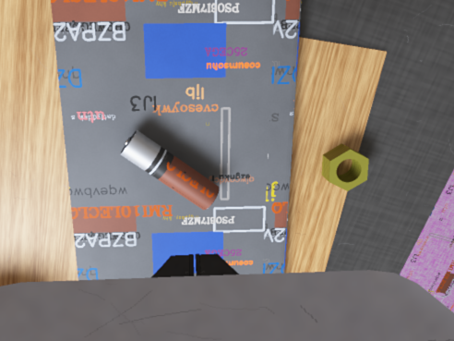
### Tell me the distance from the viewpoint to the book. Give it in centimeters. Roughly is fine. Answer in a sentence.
The book appears at a camera distance of 24 cm.

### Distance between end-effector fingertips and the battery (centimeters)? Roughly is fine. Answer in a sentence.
Right now, the battery is 10 cm from the gripper tips.

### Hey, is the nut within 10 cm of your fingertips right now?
No

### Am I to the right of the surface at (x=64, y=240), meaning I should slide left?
Yes

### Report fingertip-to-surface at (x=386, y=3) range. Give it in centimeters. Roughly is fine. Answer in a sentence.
The distance from the fingertips to the surface at (x=386, y=3) is 21 cm.

